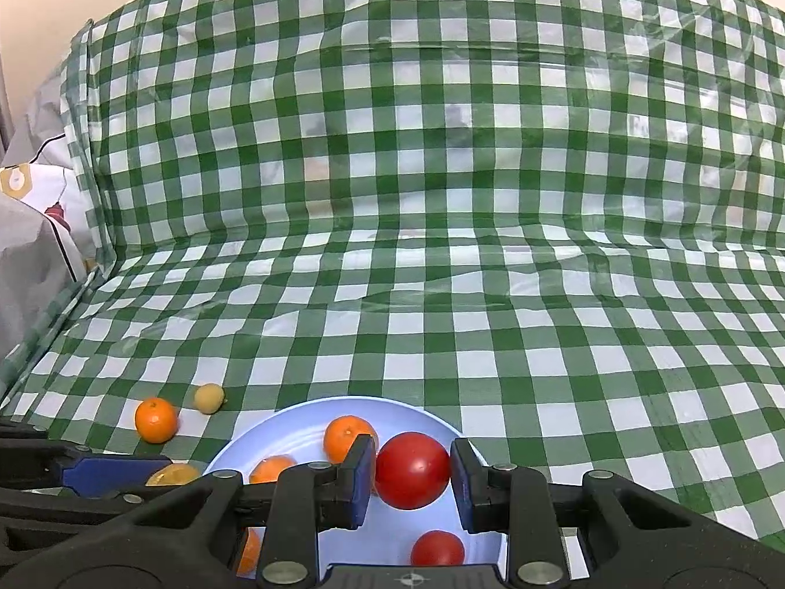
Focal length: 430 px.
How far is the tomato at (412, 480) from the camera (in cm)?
14.0
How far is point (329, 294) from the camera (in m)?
0.45
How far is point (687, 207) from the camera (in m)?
0.50
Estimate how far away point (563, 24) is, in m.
0.41
